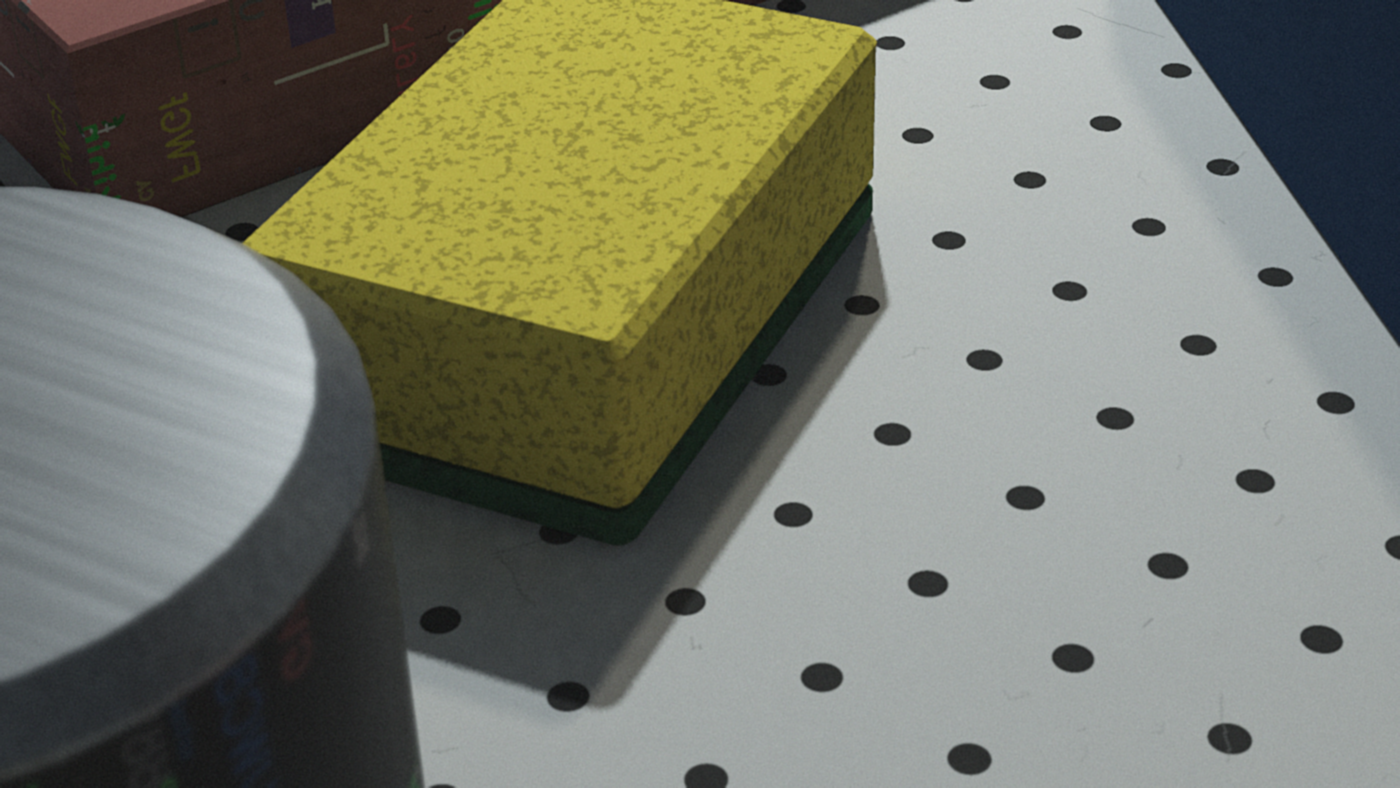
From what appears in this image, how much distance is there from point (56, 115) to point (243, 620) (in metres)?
0.247

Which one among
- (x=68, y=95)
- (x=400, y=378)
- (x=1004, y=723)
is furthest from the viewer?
(x=68, y=95)

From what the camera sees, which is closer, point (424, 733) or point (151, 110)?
point (424, 733)

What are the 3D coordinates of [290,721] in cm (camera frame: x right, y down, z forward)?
(-3.0, 2.4, 17.9)

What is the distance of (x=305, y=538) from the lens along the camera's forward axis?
17.7 cm

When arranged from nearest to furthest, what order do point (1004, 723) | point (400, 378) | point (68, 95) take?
point (1004, 723) < point (400, 378) < point (68, 95)

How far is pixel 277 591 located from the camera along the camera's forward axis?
0.570 ft

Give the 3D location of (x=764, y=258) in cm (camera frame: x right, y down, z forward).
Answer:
(1.0, -2.0, 36.1)

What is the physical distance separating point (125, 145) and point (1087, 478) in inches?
6.47

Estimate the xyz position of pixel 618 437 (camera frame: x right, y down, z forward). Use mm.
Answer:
(-11, 6, 327)

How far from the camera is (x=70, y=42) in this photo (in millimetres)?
382

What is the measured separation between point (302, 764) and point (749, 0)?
30.0 cm

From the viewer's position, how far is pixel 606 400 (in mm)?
323

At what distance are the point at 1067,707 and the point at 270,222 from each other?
12.9cm

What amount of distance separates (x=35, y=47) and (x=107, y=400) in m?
0.224

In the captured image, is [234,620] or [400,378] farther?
[400,378]

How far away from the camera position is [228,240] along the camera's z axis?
0.675 feet

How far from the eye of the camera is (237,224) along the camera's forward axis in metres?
0.408

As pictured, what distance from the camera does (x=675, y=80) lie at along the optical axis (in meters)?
0.374

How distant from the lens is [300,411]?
18.5 centimetres

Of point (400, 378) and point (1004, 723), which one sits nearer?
point (1004, 723)

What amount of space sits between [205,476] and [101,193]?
23.0 cm

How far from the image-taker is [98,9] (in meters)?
0.391
